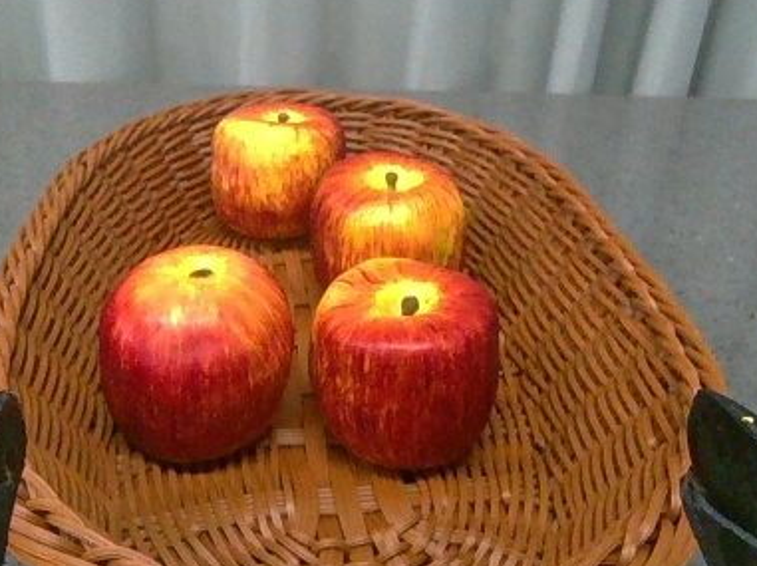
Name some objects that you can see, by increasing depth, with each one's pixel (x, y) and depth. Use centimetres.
- red apple: [404, 358], 24.7 cm
- red apple: [197, 342], 25.0 cm
- red apple: [368, 205], 32.4 cm
- red apple: [269, 161], 37.8 cm

